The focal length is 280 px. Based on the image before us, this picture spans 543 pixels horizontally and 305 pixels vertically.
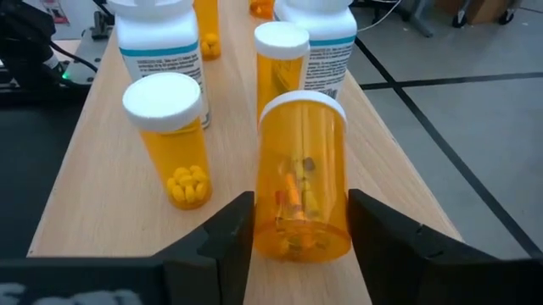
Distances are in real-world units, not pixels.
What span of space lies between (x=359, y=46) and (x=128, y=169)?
8.122 feet

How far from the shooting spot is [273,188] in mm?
100

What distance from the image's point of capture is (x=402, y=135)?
5.234ft

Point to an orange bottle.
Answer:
(302, 174)

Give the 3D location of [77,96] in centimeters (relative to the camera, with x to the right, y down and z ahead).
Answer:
(-28.3, -8.3, 39.4)

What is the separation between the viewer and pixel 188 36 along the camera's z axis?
128mm

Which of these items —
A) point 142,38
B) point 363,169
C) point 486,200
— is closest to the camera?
point 142,38

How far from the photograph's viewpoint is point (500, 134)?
164.9cm

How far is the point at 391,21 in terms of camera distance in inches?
105.09

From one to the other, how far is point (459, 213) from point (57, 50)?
152.6cm

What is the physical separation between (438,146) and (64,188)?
175.7 cm

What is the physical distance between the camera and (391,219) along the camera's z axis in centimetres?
7.7

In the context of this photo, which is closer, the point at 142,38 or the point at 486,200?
the point at 142,38

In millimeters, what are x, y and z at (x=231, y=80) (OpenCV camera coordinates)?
(-31, -55, 204)

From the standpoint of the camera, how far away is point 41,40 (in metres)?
0.361

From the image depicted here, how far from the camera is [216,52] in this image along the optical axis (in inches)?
8.70

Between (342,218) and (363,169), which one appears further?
(363,169)

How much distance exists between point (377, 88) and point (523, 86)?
3.789 feet
